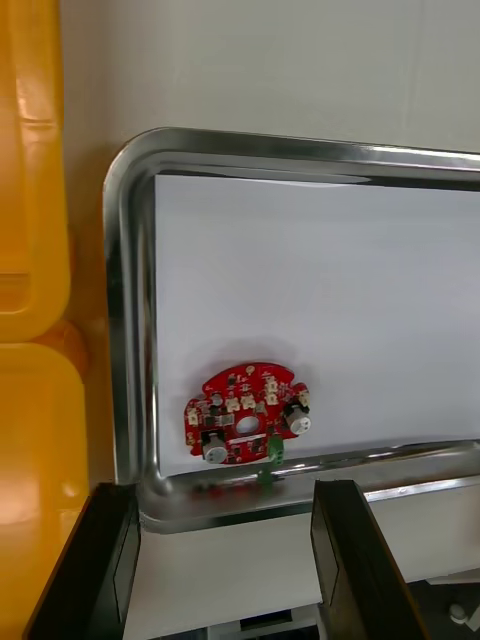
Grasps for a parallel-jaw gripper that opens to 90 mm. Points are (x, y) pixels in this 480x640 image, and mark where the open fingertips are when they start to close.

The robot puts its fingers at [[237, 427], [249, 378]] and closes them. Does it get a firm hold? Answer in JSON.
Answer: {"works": false, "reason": "too_narrow"}

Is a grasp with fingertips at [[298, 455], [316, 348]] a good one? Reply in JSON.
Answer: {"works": false, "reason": "slips"}

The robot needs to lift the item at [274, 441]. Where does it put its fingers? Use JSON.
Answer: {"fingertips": [[231, 458], [257, 344]]}

